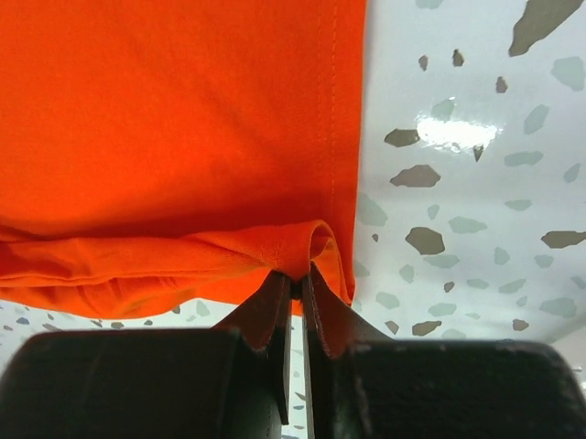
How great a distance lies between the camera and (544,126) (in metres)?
0.139

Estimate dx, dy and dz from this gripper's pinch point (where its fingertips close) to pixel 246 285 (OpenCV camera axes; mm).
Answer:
(-31, 19, 68)

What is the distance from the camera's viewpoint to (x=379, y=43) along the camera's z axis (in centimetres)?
13.2

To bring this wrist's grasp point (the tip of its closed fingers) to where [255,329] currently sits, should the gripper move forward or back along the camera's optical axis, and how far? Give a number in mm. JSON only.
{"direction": "back", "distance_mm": 71}

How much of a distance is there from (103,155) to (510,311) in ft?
0.776

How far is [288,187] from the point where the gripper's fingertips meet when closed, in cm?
4.5

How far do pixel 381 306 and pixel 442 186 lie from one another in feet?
0.293

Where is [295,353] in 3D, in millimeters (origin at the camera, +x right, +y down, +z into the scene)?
(-1, 31, 88)

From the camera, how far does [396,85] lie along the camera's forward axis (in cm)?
14.0

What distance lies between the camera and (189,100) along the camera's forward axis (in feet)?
0.517

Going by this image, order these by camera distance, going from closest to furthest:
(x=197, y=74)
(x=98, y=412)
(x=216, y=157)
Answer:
(x=98, y=412)
(x=197, y=74)
(x=216, y=157)

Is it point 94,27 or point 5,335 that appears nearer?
point 94,27

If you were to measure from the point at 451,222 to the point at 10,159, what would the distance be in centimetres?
23.5

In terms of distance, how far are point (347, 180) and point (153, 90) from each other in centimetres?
9.5

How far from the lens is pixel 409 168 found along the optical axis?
0.160 m

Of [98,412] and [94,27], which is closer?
[98,412]

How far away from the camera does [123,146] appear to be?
0.585 ft

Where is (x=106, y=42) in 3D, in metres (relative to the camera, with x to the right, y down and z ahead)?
(-0.081, -0.076, 0.148)

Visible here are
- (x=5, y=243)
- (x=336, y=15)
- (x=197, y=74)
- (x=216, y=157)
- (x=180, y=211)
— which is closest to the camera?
(x=336, y=15)

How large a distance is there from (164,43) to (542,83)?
0.146 m

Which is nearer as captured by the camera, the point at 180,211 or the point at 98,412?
the point at 98,412

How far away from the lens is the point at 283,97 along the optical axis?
14.9cm

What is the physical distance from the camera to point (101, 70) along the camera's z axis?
156 millimetres

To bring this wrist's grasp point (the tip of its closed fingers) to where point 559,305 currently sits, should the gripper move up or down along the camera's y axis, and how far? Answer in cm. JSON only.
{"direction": "down", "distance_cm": 2.5}

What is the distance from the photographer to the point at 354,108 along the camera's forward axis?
0.146 m

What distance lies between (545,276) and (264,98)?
0.542ft

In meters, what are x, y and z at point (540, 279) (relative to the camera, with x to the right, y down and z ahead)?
(0.125, 0.028, 0.185)
